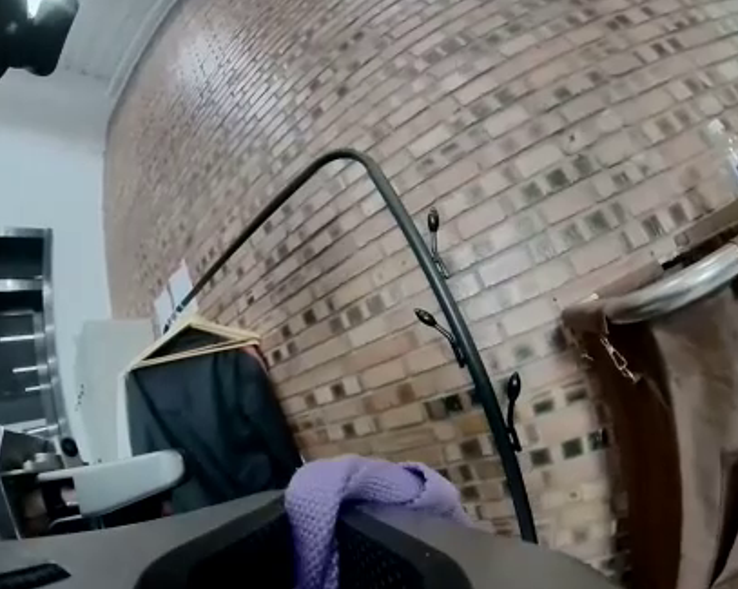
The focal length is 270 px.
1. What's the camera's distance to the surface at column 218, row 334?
85.7 centimeters
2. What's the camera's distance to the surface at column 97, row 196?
220.4 centimeters
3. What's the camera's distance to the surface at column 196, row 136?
124.4 centimeters
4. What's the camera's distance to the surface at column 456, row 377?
64.0 centimeters
